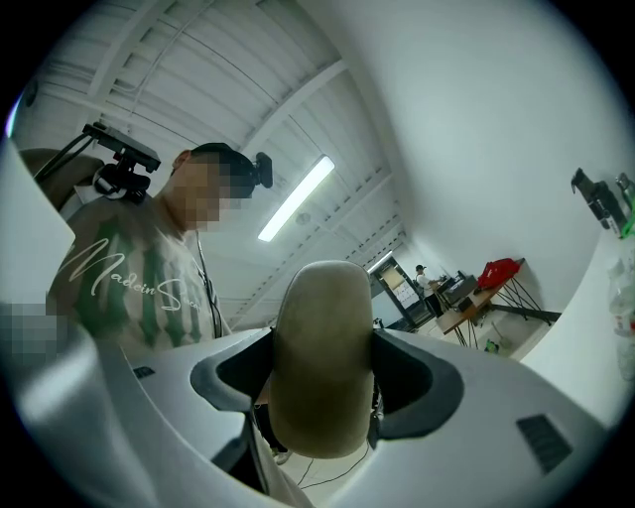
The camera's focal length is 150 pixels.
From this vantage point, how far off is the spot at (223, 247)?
About 194 centimeters
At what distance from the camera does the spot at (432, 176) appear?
About 128 centimeters
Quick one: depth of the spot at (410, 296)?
About 418 centimeters
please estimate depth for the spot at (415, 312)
About 406 centimeters
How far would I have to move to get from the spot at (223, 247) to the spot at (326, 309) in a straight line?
About 231 centimeters
